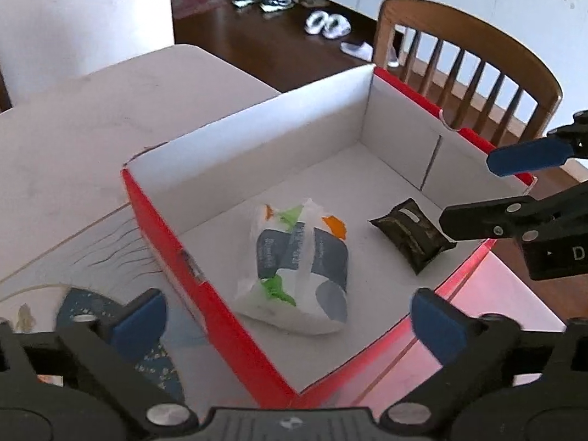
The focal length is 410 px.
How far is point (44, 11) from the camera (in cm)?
94.3
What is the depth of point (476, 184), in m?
0.372
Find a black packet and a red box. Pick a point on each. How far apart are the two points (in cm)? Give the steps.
Black packet: pixel (409, 233), depth ~ 36.5 cm
Red box: pixel (206, 291), depth ~ 23.4 cm
Offset in the image plane ~ 15.9 cm
Depth offset = 36.5 - 23.4 = 13.1 cm
Distance = sqrt(offset in the image plane**2 + depth offset**2) = sqrt(15.9**2 + 13.1**2) = 20.6 cm
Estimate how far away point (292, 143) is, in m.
0.409
